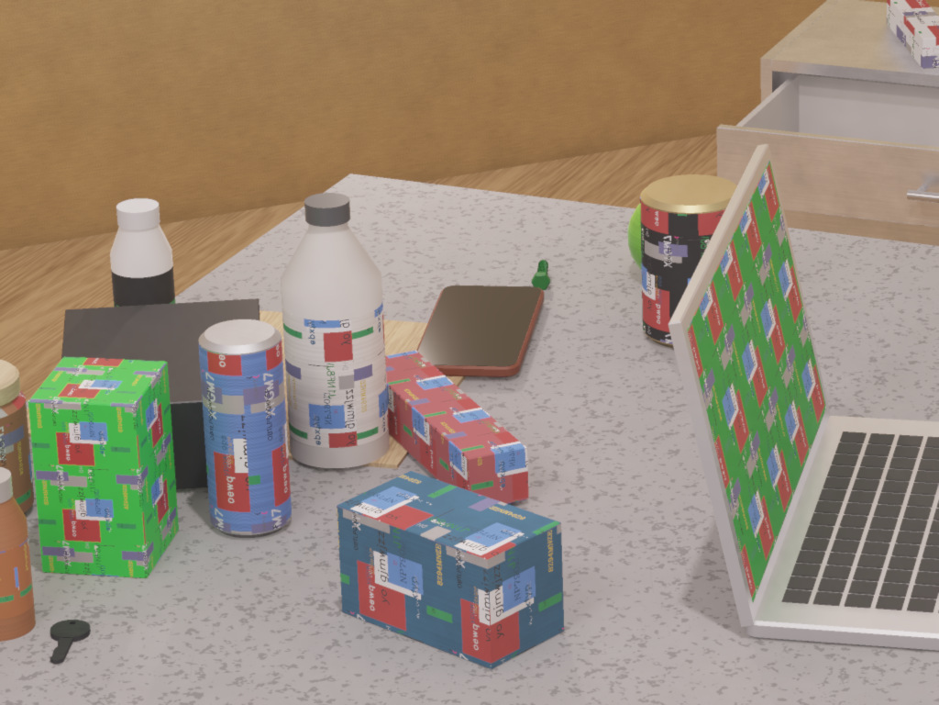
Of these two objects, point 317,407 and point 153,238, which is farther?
point 153,238

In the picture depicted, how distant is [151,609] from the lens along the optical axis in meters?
2.35

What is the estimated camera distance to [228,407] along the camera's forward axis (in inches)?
94.76

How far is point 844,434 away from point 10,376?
555 millimetres

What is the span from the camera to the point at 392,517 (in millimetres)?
2289

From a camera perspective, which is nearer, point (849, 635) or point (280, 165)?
point (849, 635)

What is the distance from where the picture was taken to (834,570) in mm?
2339

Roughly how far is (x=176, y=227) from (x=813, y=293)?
3.00 metres

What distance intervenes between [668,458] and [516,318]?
0.26 m

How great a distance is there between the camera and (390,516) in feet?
7.51

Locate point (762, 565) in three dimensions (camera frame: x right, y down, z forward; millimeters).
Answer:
(180, 130, 2319)

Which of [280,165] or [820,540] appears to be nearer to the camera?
[820,540]

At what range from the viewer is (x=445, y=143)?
19.247 feet

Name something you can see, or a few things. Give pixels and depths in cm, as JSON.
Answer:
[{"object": "box", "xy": [452, 431], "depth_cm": 249.0}, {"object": "key", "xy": [67, 637], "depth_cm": 231.1}]

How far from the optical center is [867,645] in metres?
2.27

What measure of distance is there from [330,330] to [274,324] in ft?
0.95

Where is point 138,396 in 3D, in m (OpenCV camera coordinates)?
(-0.206, 0.027, 2.362)

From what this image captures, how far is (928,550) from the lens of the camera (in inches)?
92.96
